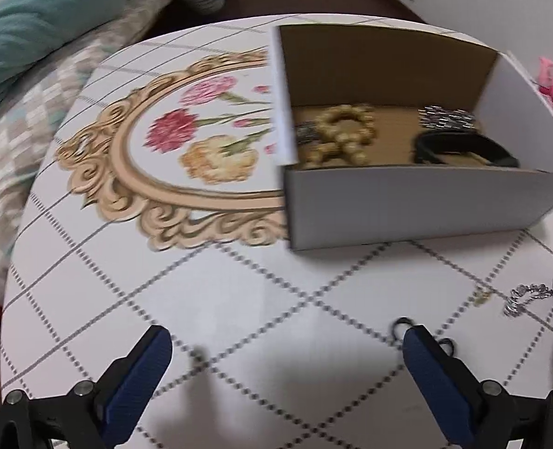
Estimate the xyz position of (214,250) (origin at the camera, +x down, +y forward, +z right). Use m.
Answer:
(0.014, 0.158, -0.035)

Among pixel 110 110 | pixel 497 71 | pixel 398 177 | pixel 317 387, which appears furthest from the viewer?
pixel 110 110

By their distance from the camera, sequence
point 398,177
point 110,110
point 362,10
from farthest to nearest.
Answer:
1. point 362,10
2. point 110,110
3. point 398,177

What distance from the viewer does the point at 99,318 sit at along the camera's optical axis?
5.64 inches

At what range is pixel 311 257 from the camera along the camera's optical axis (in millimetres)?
152

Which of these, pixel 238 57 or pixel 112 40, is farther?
pixel 112 40

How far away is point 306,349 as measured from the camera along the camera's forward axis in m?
0.130

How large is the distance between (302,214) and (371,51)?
0.431 ft

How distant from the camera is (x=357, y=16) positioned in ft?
0.967

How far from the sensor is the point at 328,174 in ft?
0.308

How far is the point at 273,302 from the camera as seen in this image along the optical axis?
142mm

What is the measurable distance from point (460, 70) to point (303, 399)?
24.6 cm

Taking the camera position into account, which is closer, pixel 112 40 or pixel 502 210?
pixel 502 210

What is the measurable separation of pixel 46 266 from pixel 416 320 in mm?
249

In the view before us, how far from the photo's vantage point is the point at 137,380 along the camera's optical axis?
77 millimetres

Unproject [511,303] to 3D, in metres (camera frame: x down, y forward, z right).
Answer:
(0.046, 0.127, 0.146)

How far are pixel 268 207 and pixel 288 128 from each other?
0.074 m

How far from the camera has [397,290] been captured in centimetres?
14.0

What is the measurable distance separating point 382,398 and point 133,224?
0.177 metres

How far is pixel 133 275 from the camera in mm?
154

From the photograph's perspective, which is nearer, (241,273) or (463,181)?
(463,181)

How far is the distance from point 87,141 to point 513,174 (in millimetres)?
310

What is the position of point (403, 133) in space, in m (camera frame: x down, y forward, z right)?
(-0.067, 0.187, 0.091)
